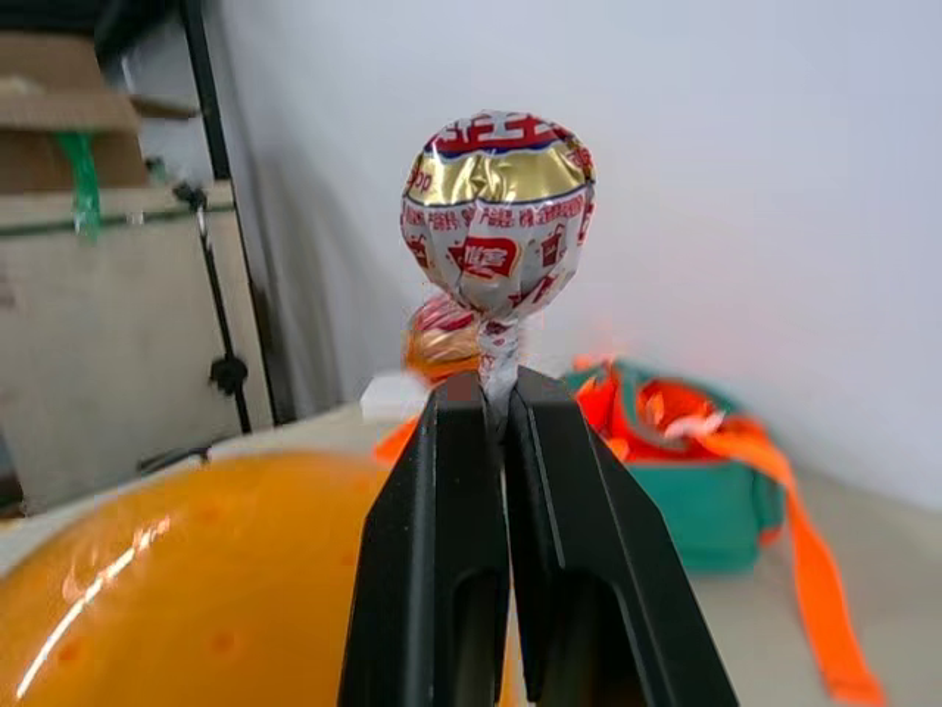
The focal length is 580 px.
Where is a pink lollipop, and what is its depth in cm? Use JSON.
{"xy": [499, 218], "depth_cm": 7.8}
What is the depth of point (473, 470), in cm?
6.8
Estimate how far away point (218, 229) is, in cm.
98.7
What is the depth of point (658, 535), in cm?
6.4
